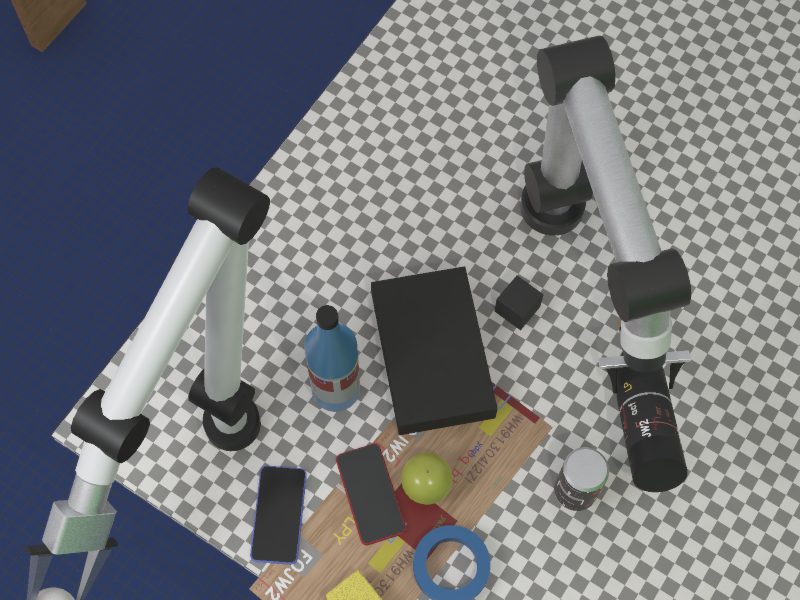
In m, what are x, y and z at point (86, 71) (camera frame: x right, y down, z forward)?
(-0.796, -0.580, 3.284)

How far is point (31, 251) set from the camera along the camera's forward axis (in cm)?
308.5

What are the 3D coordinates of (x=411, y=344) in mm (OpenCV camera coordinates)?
(18, 69, 2000)

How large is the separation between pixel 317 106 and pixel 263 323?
410 mm

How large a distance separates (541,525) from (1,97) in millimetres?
1979

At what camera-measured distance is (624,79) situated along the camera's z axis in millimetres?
2249

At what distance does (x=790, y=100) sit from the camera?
223.4cm

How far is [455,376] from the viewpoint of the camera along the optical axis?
1980 millimetres

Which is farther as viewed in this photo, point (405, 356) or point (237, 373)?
point (405, 356)

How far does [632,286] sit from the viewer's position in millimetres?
1697

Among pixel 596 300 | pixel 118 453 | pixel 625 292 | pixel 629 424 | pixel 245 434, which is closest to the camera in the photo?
pixel 118 453

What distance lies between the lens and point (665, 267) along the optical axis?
1708 mm

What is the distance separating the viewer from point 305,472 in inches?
77.22

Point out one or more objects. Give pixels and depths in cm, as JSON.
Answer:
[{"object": "box", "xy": [433, 351], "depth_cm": 199.5}, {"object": "phone", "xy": [370, 494], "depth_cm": 194.8}]

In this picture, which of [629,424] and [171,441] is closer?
[629,424]

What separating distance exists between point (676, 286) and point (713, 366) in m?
0.381

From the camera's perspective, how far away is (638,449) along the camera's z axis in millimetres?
1789

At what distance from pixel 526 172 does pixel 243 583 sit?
47.45 inches
